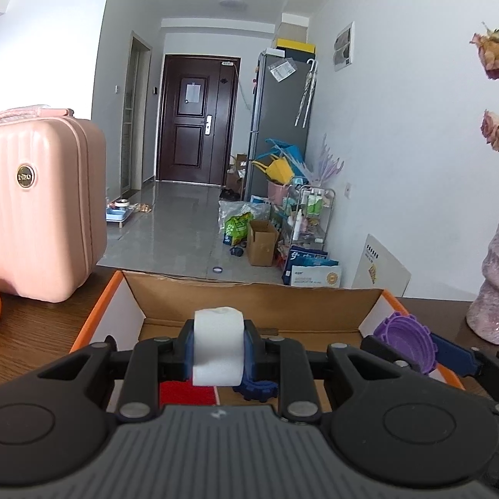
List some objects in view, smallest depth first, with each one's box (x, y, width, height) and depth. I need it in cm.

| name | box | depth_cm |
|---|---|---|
| blue plastic gear | [233, 373, 45, 30] | 24.3 |
| open cardboard box | [71, 271, 392, 134] | 31.2 |
| open cardboard box | [246, 220, 33, 46] | 209.7 |
| yellow watering can | [252, 155, 42, 30] | 235.9 |
| gray refrigerator | [244, 53, 66, 148] | 246.3 |

